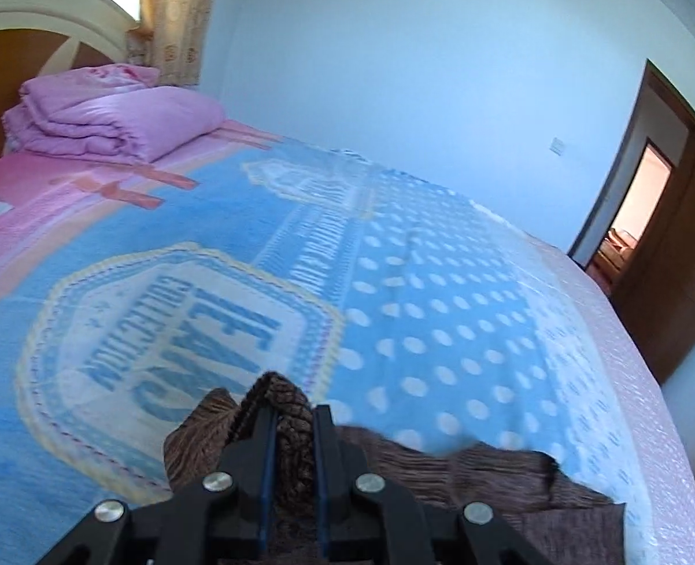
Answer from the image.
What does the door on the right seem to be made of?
Wood, by the look of it.
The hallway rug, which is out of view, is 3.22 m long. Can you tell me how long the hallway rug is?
3.22 m
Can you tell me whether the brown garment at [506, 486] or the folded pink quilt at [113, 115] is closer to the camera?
The brown garment
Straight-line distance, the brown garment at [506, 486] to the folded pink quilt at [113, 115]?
0.917 metres
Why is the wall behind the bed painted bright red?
It isn't red; it's pale blue.
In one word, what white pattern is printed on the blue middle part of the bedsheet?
Dots
